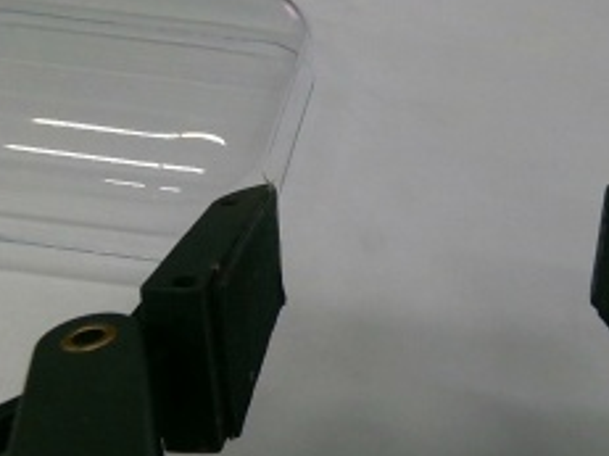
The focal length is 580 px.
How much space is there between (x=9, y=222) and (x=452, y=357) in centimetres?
11.3

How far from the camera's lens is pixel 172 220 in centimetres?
15.2

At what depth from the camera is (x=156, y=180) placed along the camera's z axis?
162 millimetres

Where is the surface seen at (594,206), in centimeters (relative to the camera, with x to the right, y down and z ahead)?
(8.2, -0.6, 15.2)

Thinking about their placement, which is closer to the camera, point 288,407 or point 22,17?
point 288,407

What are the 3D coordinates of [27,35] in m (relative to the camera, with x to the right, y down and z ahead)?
(-0.092, -0.065, 0.204)

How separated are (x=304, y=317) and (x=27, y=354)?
0.06 m

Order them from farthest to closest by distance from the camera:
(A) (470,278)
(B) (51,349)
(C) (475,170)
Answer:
(C) (475,170), (A) (470,278), (B) (51,349)

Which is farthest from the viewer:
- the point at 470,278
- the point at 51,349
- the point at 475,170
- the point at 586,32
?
the point at 586,32

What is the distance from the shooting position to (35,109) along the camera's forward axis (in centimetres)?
18.1

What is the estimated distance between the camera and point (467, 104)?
179mm

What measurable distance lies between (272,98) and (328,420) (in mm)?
103

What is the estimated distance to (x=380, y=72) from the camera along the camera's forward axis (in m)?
0.19

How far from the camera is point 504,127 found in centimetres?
17.2

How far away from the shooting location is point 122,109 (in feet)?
0.59

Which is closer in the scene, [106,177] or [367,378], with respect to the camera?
[367,378]

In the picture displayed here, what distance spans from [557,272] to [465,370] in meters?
0.04

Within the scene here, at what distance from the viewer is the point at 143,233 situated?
0.15 metres

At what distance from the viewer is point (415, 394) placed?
0.398 feet

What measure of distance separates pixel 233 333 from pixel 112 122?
4.74 inches

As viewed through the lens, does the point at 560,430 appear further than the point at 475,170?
No

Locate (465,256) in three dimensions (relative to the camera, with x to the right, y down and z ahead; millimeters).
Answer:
(41, 7, 143)

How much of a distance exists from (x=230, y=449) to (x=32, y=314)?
0.182 ft
